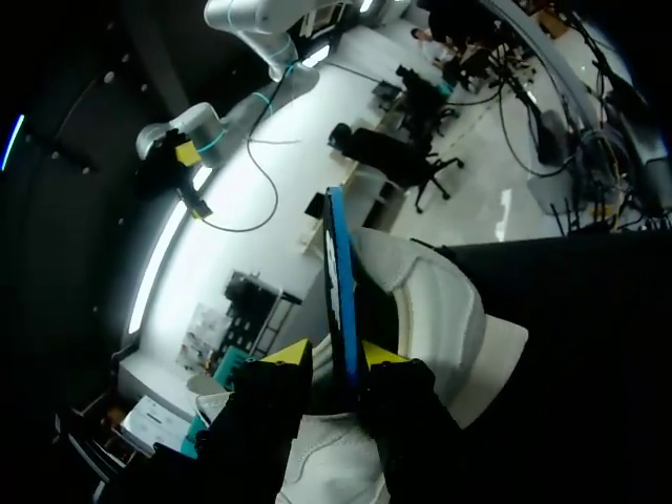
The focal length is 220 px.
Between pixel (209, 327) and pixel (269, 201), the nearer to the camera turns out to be pixel (209, 327).
